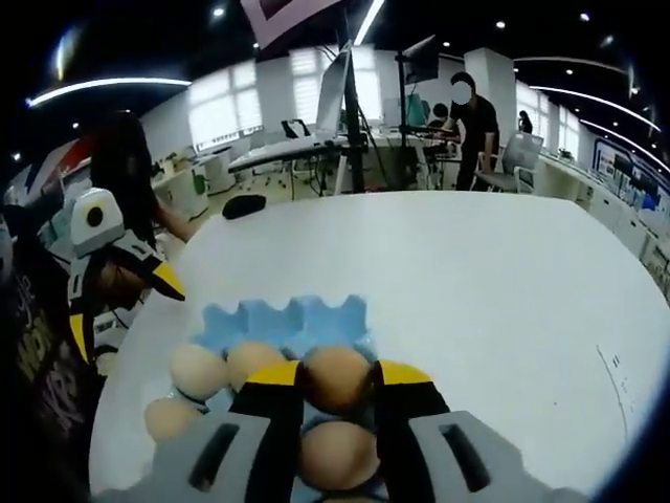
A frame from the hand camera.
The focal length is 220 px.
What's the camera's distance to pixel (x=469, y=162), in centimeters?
177.0 cm
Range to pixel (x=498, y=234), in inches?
11.7 in
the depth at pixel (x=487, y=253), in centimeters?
26.0 cm
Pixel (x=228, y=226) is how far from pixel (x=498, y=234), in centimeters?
49.7 cm
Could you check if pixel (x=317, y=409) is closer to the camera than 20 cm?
Yes
